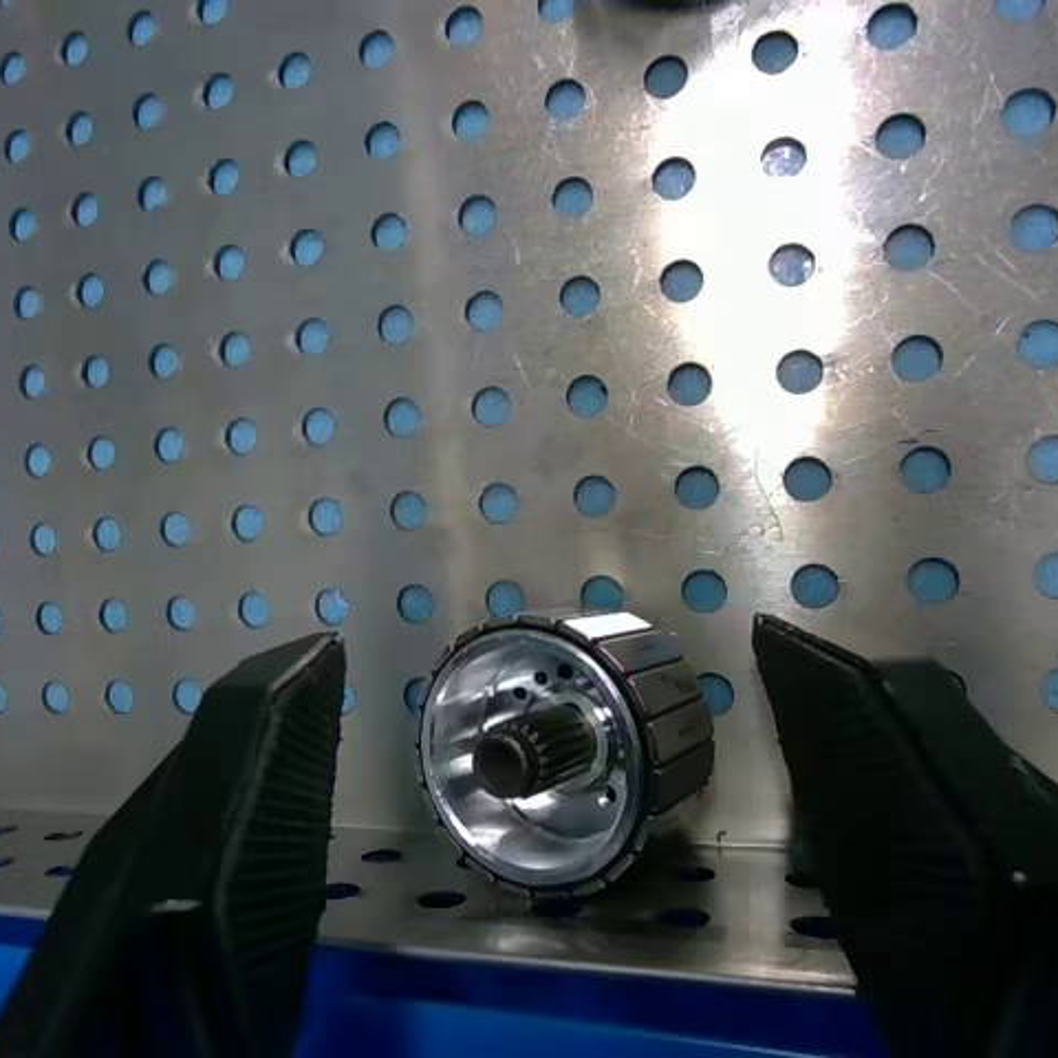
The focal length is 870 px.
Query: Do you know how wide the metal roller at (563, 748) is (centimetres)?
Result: 4.3 cm
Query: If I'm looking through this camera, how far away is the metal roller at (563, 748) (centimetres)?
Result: 11.2 cm
